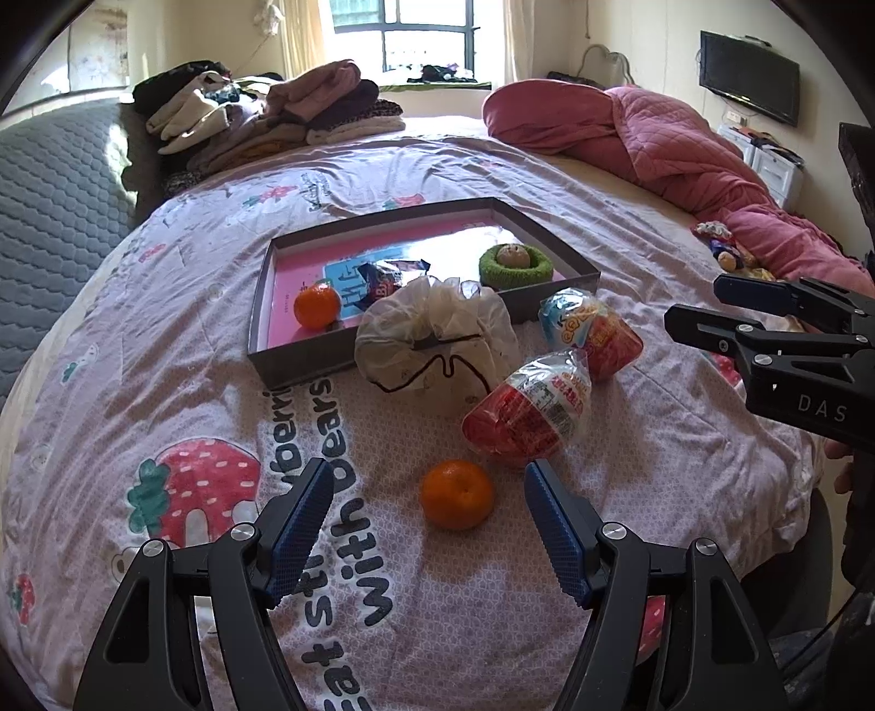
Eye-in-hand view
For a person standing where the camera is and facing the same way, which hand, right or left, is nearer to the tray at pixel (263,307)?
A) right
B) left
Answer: B) left
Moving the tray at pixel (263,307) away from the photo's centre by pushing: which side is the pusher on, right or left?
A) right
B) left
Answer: A) right
